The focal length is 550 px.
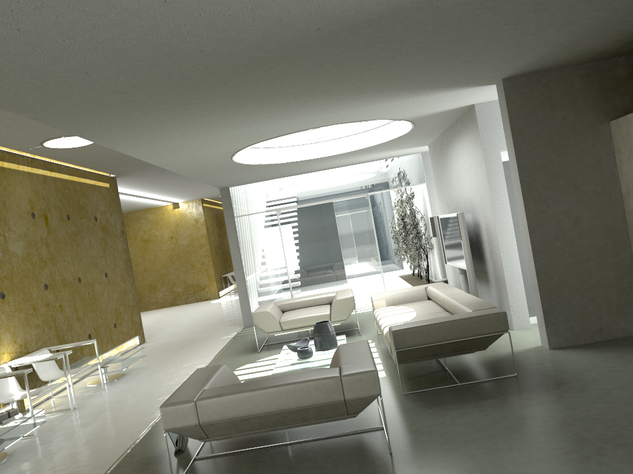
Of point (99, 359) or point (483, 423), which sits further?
point (99, 359)

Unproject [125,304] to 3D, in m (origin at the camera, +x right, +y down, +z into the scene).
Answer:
(-3.55, 1.26, 10.17)

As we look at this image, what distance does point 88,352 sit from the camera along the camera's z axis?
8.46 m

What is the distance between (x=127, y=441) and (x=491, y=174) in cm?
477

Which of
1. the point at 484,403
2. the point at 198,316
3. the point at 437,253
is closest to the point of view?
the point at 484,403

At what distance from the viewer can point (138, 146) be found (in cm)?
552

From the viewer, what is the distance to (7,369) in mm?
6095

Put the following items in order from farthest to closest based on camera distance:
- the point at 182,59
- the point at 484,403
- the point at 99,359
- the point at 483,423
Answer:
the point at 99,359 → the point at 484,403 → the point at 483,423 → the point at 182,59

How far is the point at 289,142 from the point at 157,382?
395cm

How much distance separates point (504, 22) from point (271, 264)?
7419 millimetres

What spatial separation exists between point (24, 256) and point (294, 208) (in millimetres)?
4781

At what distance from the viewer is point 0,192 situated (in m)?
6.90

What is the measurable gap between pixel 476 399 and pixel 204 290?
14.3 metres

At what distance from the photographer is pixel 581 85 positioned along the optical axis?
5351 mm

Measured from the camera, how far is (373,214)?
16537 millimetres

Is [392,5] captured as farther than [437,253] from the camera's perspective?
No

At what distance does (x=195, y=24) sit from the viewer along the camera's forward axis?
9.31 ft

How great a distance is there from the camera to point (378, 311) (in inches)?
274

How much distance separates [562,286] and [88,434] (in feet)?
15.8

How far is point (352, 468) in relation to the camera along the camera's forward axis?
11.5ft

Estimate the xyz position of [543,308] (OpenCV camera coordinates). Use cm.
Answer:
(223, 71, 538)

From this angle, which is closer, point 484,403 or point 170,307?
point 484,403

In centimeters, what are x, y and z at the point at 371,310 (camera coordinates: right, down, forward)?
(98, 132, 984)
